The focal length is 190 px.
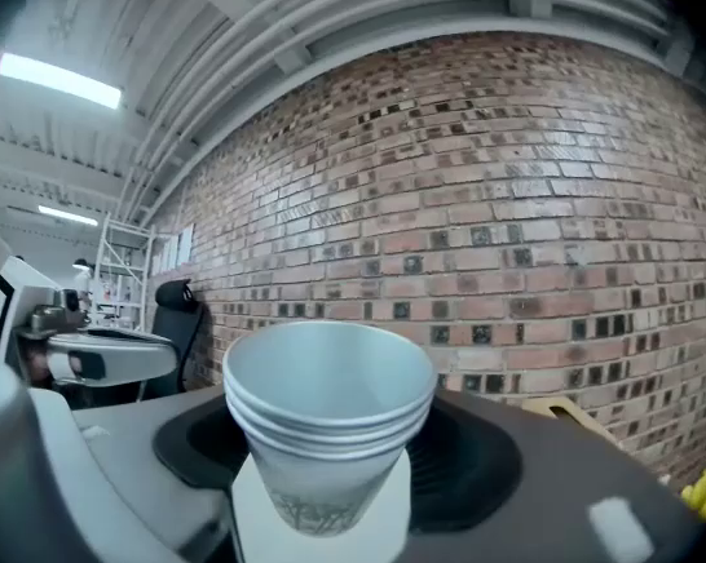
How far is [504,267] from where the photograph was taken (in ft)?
1.301

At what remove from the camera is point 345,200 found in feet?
1.939

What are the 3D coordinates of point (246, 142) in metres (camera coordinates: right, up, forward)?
(-0.615, 0.839, 0.933)

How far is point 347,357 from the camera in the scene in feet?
0.277

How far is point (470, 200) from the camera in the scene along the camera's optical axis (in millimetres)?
446

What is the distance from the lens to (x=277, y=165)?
2.497 ft

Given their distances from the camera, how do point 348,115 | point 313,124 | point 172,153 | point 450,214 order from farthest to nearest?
point 172,153, point 313,124, point 348,115, point 450,214

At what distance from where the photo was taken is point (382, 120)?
58.0cm

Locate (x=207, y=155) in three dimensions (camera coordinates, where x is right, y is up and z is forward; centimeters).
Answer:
(-116.1, 105.3, 120.1)

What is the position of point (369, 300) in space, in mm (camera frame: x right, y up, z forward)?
(43, -50, 520)

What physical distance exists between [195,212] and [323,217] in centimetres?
111.8

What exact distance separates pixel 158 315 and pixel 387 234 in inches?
51.84

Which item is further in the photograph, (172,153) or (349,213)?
(172,153)

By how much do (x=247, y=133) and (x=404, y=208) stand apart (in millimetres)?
1151

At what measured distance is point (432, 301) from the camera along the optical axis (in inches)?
17.93

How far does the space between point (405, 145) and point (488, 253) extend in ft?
1.325

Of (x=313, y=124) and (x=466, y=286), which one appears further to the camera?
(x=313, y=124)

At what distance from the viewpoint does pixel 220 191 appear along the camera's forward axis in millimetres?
954

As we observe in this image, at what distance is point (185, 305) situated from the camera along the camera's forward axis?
780mm

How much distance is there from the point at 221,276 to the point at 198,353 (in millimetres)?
469

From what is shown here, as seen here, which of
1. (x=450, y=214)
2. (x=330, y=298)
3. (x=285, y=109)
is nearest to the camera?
(x=450, y=214)

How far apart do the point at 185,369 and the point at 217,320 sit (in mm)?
555

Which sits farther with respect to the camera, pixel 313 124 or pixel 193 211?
pixel 193 211
